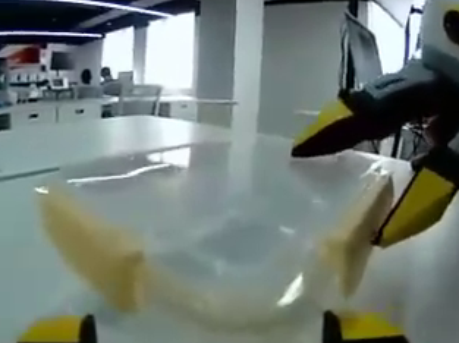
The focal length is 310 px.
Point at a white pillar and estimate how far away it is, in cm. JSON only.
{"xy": [228, 63], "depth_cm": 455.0}
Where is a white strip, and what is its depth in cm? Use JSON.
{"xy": [147, 12], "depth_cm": 538.5}
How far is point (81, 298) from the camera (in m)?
0.174
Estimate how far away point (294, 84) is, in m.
4.946
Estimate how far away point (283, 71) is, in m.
5.011
